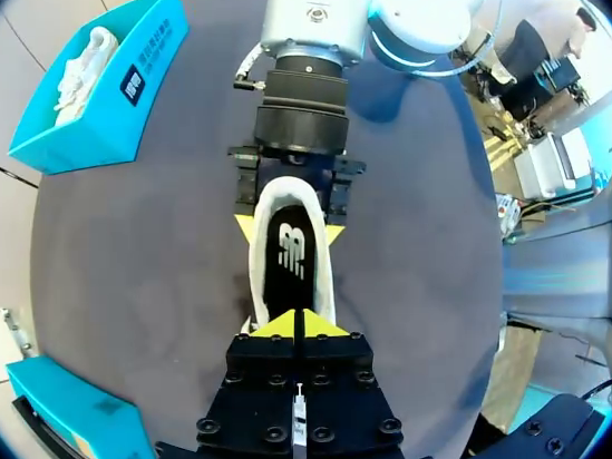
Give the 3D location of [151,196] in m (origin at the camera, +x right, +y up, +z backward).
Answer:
(-0.225, 0.046, -0.287)

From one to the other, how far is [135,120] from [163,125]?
5.1 cm

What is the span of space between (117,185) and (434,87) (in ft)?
2.024

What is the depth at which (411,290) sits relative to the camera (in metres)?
0.302

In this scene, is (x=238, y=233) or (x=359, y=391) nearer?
(x=359, y=391)

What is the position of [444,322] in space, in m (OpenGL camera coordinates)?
(0.213, -0.145, -0.298)

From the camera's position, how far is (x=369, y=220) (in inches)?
12.24

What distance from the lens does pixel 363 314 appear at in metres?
0.291

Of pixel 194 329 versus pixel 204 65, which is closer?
pixel 194 329

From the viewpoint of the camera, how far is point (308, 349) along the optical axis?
8.2 cm

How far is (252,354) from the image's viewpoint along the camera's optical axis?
0.076m

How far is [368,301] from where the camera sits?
294 millimetres

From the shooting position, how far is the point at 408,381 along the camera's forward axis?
0.280 m

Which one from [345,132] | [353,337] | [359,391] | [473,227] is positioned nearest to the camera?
[359,391]

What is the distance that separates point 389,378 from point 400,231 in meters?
0.217

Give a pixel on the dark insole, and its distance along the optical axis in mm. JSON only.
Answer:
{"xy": [292, 254], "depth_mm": 259}

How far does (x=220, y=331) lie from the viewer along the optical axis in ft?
0.887

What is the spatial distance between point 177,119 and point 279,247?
0.268 meters
